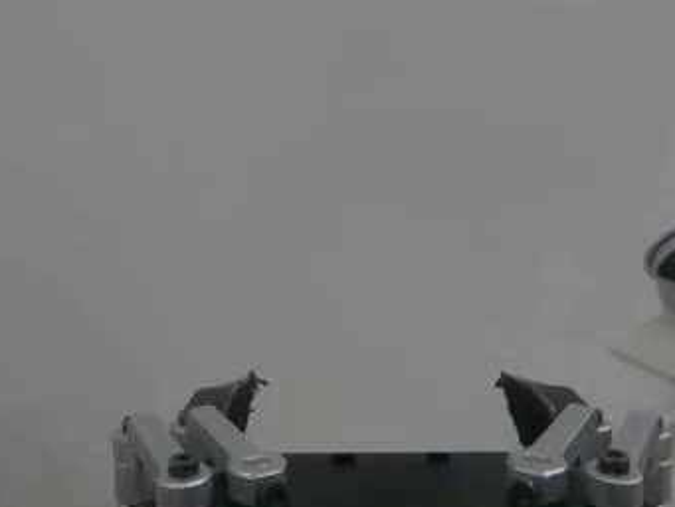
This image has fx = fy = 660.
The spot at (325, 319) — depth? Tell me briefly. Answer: I'd estimate 26.5 inches.
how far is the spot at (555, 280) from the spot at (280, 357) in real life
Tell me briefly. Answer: Estimated: 11.6 inches.
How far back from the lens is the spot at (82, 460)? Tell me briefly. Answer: 27.4 inches.
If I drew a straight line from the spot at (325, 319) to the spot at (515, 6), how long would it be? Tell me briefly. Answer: My estimate is 14.3 inches.
